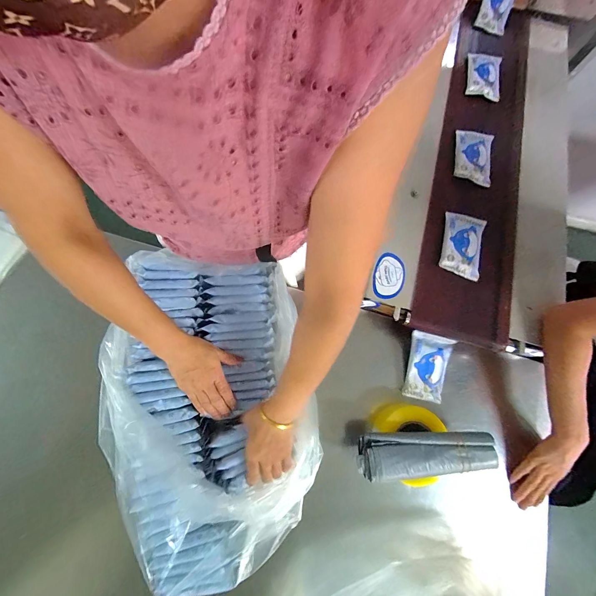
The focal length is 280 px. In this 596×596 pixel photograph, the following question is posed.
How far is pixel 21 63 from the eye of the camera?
0.593 feet

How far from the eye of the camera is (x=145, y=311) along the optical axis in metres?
0.402

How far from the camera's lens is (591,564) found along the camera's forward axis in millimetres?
1243

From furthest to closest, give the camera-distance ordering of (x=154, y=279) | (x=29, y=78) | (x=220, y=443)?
(x=154, y=279), (x=220, y=443), (x=29, y=78)

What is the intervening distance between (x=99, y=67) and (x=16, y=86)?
77 millimetres

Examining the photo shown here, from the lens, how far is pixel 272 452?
0.436 m

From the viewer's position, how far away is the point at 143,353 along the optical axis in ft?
1.727

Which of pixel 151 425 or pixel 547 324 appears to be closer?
pixel 151 425

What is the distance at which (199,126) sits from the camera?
185 mm

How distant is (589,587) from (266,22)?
2.204 meters

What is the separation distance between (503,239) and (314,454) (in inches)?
23.63

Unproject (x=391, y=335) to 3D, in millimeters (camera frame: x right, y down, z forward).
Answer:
(219, 87, 647)

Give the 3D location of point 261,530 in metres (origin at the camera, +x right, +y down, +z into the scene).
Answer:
(-0.059, 0.377, 0.449)

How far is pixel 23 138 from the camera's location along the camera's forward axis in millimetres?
238

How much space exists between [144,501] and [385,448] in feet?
1.365

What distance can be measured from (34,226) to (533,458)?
2.934ft

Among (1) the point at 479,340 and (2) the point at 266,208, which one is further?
(1) the point at 479,340

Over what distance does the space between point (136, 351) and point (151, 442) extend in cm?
16.2

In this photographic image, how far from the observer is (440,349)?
59.4 cm

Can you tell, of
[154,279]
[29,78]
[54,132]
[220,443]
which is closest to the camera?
[29,78]

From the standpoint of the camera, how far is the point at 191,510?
0.460 m

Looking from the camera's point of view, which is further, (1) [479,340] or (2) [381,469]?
(1) [479,340]

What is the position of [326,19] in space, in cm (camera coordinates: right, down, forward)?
(1.5, -14.9, 14.8)
